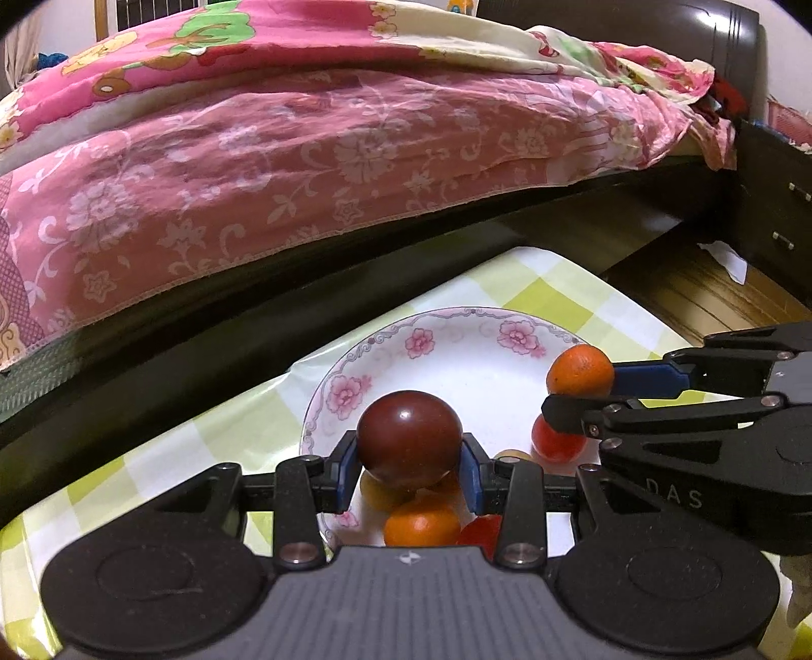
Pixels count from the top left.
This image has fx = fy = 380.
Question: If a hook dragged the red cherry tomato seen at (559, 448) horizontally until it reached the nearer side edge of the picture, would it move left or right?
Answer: right

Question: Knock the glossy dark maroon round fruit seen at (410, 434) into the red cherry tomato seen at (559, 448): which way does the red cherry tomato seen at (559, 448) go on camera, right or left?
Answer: right

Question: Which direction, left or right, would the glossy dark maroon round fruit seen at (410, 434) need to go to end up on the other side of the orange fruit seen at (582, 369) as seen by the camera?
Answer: right

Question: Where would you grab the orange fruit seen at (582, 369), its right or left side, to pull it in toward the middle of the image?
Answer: left

